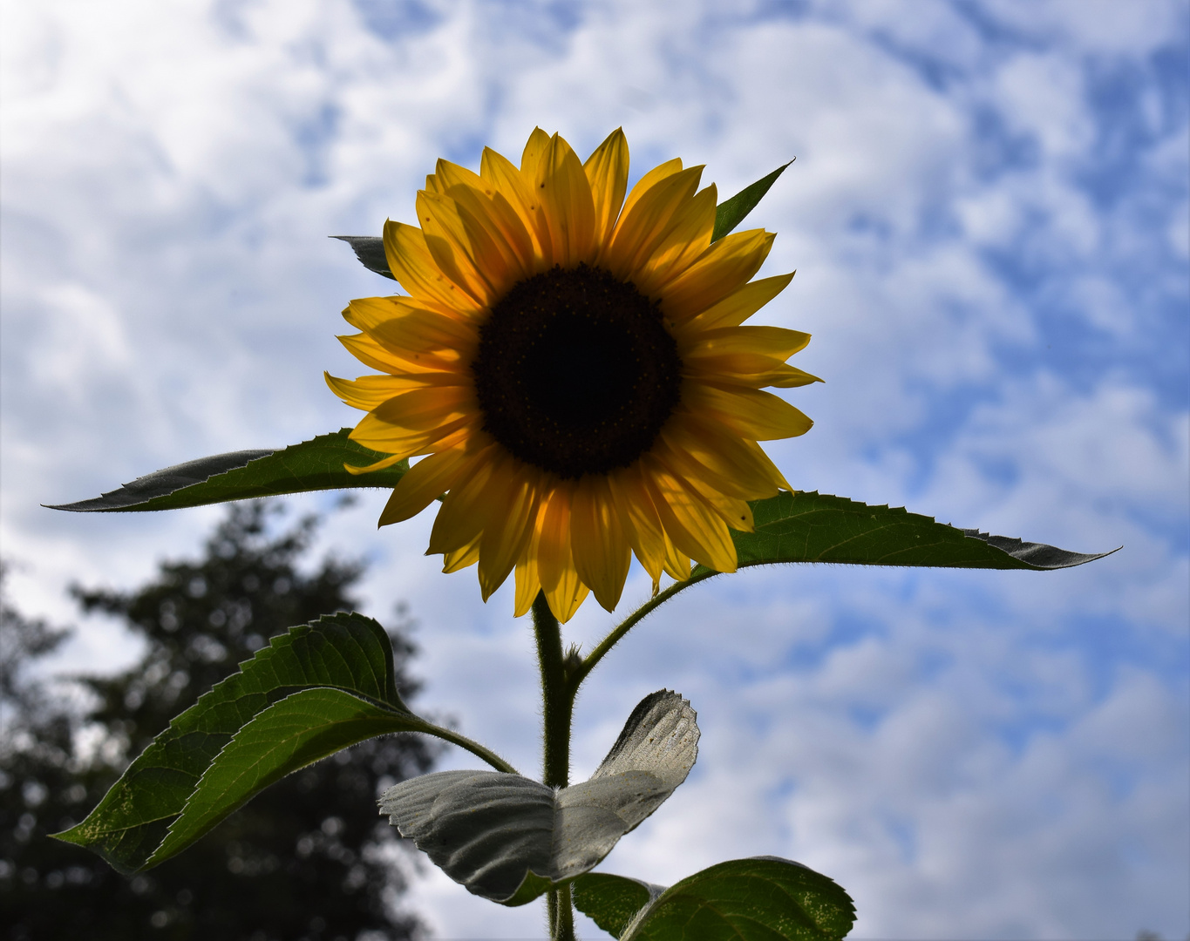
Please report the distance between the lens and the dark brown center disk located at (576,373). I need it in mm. roughly 566 mm
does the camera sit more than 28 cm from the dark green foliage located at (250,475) yes
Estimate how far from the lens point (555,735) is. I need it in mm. roughly 491 mm
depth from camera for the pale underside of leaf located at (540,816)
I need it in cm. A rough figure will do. roughly 40 cm
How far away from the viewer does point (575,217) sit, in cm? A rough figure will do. roughly 52 cm
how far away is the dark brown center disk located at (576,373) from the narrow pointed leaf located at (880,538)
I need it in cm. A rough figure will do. roughly 15 cm
